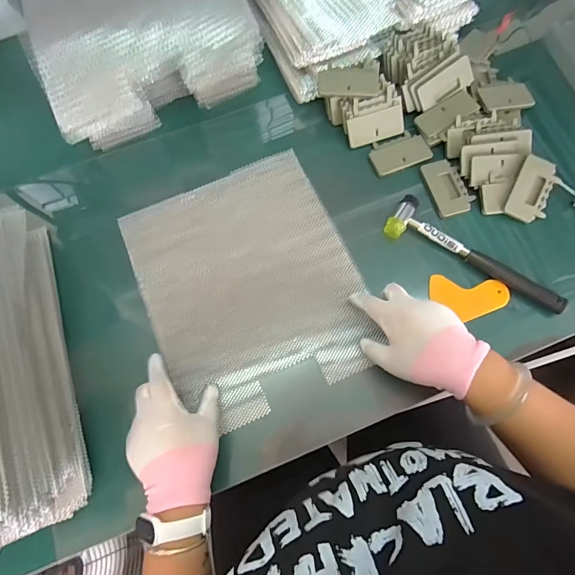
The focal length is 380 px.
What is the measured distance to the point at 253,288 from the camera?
51.9 centimetres

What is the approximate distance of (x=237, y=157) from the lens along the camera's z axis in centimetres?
69.8

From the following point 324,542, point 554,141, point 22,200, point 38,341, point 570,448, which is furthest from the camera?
point 554,141

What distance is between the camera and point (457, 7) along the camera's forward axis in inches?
22.92

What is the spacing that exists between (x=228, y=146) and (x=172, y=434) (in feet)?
1.627

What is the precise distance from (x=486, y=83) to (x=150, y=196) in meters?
0.571

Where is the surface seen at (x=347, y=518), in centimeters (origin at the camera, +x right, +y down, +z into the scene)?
(4.6, 17.8, 29.5)

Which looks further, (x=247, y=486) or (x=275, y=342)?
(x=247, y=486)

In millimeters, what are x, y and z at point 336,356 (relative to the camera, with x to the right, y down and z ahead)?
(62, 87, 482)

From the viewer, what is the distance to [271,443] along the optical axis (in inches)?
19.52

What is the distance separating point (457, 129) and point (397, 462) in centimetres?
45.9

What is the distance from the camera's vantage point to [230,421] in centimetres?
45.5

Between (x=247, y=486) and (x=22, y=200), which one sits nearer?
(x=22, y=200)

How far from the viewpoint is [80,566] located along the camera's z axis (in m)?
0.830

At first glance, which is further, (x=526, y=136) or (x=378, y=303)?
(x=526, y=136)

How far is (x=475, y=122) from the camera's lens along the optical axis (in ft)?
1.796

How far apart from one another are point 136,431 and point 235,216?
302 mm

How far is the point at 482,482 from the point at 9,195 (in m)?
0.692

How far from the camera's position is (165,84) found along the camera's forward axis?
0.593 m

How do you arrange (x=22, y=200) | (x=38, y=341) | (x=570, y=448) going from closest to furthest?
(x=570, y=448) < (x=38, y=341) < (x=22, y=200)

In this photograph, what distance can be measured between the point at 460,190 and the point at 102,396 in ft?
2.206

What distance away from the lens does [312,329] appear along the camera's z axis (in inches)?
19.61

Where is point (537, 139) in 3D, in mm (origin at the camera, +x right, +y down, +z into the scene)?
(448, -266, 685)
